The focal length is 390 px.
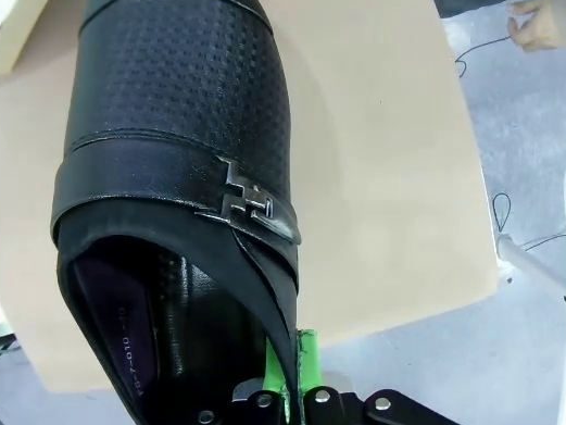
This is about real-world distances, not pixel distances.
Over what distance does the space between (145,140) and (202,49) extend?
3.9cm

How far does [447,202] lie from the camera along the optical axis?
351 millimetres

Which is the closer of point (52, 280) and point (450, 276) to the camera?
point (450, 276)

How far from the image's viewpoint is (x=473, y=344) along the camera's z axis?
1.361 meters

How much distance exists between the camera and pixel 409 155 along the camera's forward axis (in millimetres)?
344

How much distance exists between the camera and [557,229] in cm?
123.1

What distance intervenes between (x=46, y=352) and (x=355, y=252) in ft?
1.355

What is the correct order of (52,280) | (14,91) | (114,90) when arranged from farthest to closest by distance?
(52,280)
(14,91)
(114,90)

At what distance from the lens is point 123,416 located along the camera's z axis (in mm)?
1576

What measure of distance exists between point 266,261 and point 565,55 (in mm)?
1523

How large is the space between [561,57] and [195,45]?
58.90 inches

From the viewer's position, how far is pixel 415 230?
360 mm

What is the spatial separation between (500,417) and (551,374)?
310 mm

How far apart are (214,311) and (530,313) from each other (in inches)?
62.45

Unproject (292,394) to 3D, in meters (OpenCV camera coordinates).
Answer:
(0.003, 0.051, 0.103)

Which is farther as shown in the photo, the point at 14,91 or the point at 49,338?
the point at 49,338

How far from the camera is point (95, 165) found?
97mm

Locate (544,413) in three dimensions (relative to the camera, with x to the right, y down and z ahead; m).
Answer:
(1.260, 0.962, 1.419)

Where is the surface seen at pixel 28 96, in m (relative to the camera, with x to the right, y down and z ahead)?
(-0.277, -0.128, 0.354)

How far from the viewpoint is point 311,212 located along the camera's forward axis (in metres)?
0.362

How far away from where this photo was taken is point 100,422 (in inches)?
63.30

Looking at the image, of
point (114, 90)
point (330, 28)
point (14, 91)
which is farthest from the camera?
point (14, 91)

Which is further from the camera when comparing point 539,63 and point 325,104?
point 539,63
